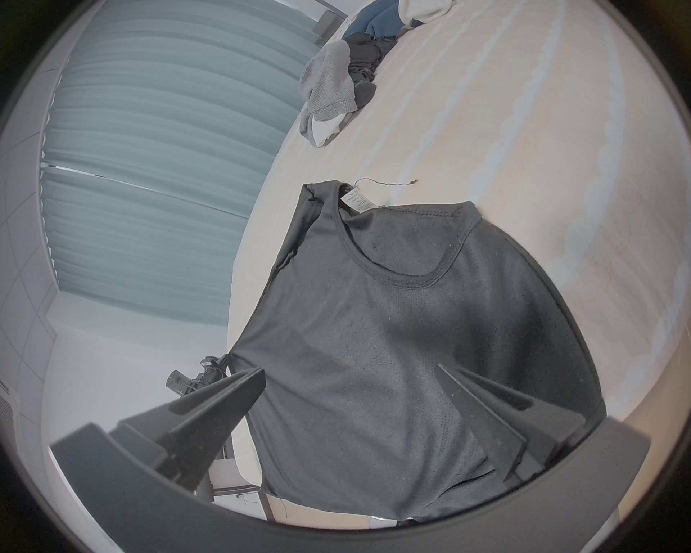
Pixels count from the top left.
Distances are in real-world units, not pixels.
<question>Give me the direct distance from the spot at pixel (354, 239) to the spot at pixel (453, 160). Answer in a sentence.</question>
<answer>A string stretched from the spot at pixel (354, 239) to the spot at pixel (453, 160) would measure 0.124 metres.</answer>
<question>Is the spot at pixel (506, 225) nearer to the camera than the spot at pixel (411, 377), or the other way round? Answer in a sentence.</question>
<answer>Of the spot at pixel (411, 377) and the spot at pixel (506, 225), the one in front from the camera's view is the spot at pixel (506, 225).</answer>
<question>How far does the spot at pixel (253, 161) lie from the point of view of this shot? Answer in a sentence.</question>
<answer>From the viewpoint of this photo, the spot at pixel (253, 161) is 1.268 metres away.</answer>
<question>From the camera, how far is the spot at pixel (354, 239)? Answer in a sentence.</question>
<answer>Seen from the camera, the spot at pixel (354, 239) lies at a depth of 0.204 metres.</answer>
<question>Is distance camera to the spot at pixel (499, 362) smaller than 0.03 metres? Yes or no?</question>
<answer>No.</answer>
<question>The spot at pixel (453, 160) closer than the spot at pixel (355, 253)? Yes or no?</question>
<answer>Yes.</answer>
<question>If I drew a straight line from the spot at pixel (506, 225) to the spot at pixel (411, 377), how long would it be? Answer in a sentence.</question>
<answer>In the real scene, the spot at pixel (506, 225) and the spot at pixel (411, 377) are separated by 0.120 metres, point to point.</answer>
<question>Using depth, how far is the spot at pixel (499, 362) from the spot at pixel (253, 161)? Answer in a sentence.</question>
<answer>Going straight from the spot at pixel (499, 362) to the spot at pixel (253, 161) covers 1.739 metres.</answer>
